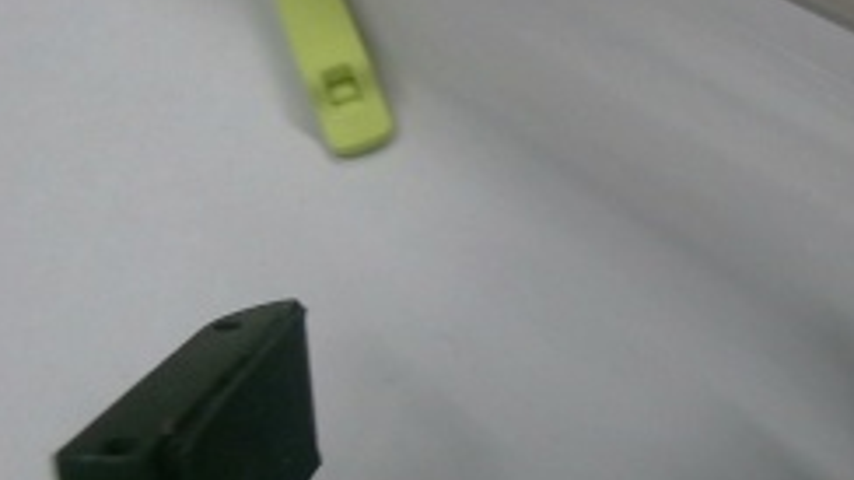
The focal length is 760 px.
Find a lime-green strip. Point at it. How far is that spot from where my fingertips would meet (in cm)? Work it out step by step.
Where the fingertips would meet: pixel (604, 380), depth ≈ 11.2 cm
Lime-green strip: pixel (330, 57), depth ≈ 14.4 cm
Forward = object depth - fingertip depth = 14.4 - 11.2 = 3.2 cm
Right of the fingertips ≈ -4.9 cm
Down from the fingertips ≈ -5.9 cm
Total distance = √(forward² + right² + down²) = √(3.2² + (-4.9)² + (-5.9)²) = 8.3 cm
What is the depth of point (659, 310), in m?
0.13
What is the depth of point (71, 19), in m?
0.17
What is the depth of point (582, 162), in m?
0.14
